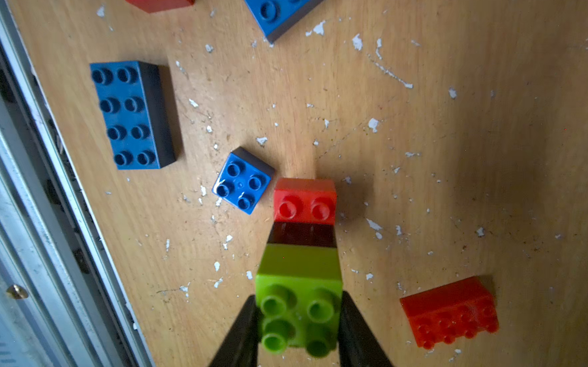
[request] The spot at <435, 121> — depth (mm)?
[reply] Depth: 150 mm.
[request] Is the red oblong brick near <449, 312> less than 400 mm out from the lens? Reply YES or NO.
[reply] YES
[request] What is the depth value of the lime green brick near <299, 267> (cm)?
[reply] Approximately 8.5 cm.
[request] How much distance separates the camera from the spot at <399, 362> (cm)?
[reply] The depth is 22.2 cm.
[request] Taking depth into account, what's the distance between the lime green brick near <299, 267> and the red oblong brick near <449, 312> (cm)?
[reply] Looks like 16.4 cm.
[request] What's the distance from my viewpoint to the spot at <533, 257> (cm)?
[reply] 17.9 cm from the camera.
